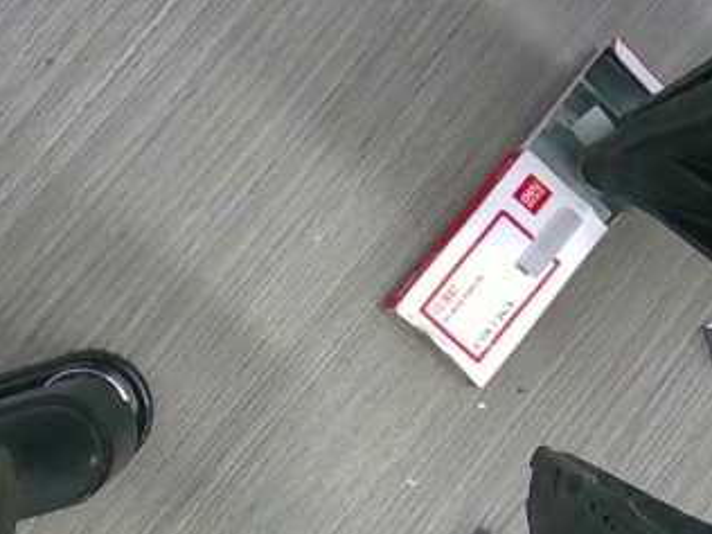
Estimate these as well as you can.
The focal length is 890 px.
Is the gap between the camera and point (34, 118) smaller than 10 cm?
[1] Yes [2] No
2

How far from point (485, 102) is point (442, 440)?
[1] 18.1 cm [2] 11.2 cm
2

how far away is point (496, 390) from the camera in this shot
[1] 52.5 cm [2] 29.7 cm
2

